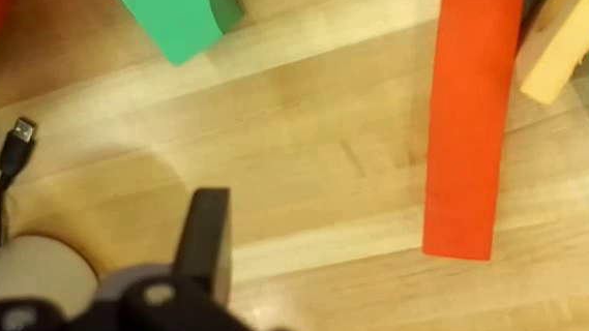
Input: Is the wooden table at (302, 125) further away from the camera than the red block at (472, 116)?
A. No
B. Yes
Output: B
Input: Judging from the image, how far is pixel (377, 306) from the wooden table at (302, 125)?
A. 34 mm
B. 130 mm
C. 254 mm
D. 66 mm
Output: B
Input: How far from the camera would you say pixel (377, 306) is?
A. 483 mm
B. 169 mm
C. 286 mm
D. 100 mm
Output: A
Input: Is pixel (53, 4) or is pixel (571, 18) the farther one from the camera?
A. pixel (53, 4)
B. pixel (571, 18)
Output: A
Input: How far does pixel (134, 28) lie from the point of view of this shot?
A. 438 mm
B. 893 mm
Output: A
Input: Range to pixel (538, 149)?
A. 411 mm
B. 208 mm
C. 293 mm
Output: A
